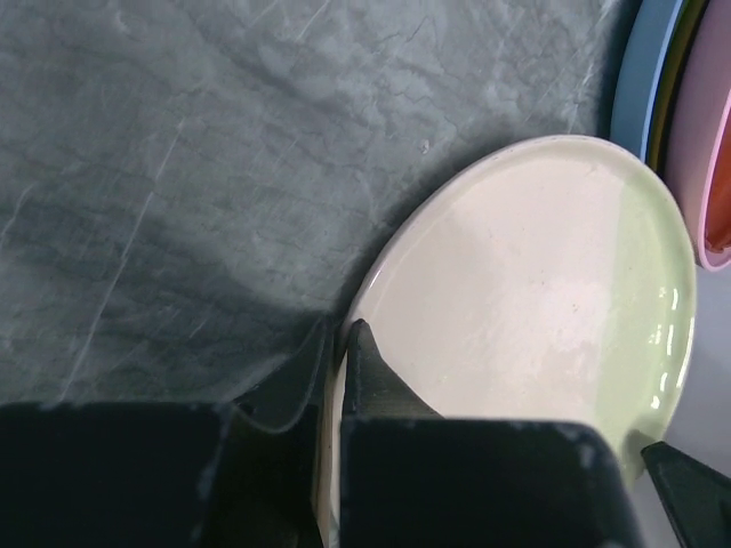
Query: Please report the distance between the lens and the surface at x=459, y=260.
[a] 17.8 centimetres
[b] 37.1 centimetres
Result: [a] 17.8 centimetres
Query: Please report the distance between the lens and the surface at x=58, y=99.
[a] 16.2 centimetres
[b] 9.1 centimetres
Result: [b] 9.1 centimetres
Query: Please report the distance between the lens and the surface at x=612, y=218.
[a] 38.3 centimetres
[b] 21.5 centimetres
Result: [b] 21.5 centimetres
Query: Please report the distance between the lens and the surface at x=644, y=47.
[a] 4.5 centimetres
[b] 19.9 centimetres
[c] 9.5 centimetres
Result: [b] 19.9 centimetres
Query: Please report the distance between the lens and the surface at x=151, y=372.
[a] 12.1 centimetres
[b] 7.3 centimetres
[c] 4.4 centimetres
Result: [a] 12.1 centimetres
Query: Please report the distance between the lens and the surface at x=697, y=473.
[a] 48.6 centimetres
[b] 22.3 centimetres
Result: [b] 22.3 centimetres
